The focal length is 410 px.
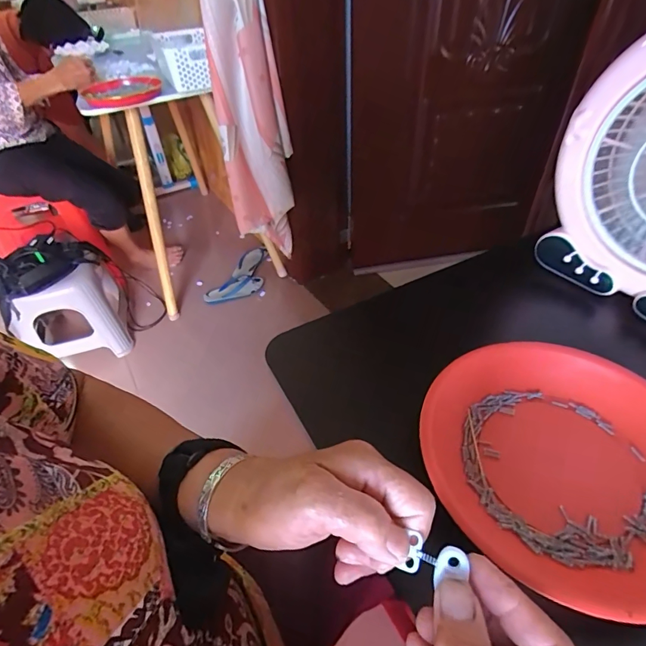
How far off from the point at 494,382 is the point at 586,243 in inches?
7.97

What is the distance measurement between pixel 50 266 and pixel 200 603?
1.30 metres

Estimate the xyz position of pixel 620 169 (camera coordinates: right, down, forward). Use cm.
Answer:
(32.1, -16.6, 44.9)

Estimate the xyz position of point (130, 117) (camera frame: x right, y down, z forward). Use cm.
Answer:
(-56.1, -59.8, 120.0)

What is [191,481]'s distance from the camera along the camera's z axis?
9.70 inches

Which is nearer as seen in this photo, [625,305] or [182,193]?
[625,305]

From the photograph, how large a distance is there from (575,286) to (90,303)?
1.29 metres

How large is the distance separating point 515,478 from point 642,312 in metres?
0.23

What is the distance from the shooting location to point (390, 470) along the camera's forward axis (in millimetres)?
219

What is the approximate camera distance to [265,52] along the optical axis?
1055mm

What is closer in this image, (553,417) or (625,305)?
(553,417)

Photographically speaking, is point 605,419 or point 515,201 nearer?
point 605,419

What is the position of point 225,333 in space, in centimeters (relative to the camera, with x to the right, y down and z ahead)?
(-38.1, 4.2, 160.6)

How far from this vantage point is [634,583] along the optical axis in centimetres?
24.0

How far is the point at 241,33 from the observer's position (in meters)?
1.00

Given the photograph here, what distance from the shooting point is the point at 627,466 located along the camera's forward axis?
30.4 cm

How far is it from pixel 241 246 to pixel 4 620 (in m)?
1.94

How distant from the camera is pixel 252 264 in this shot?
1.77 m

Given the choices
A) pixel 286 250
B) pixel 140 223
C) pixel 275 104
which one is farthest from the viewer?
pixel 140 223

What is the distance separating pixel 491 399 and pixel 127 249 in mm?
1522

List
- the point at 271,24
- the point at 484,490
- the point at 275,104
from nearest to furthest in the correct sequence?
the point at 484,490
the point at 271,24
the point at 275,104

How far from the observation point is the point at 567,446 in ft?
1.04

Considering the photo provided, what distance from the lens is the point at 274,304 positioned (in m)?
1.63
